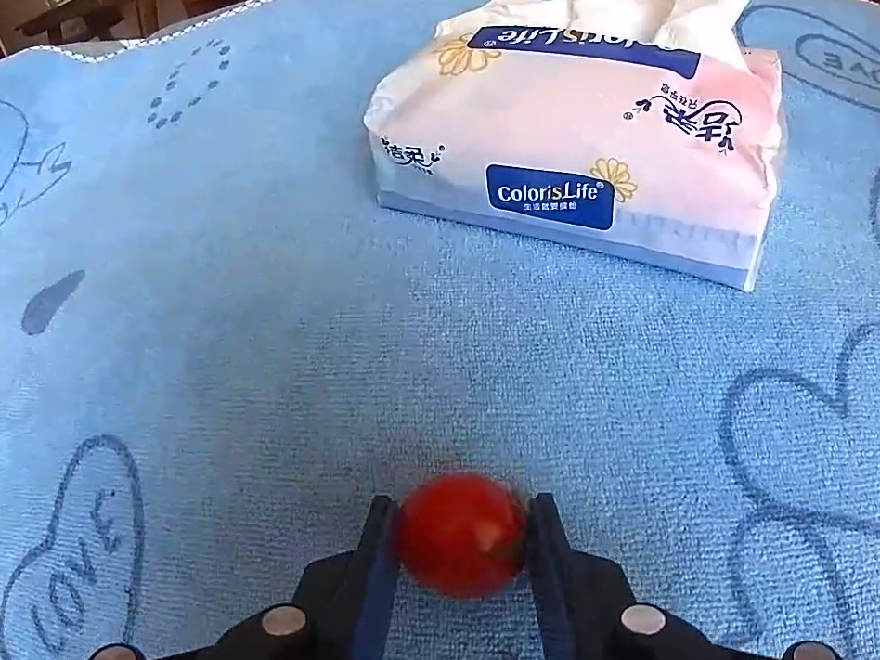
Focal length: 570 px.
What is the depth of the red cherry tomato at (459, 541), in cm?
11.8
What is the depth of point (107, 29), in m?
2.107
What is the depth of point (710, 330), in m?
0.146
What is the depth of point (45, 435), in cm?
15.6
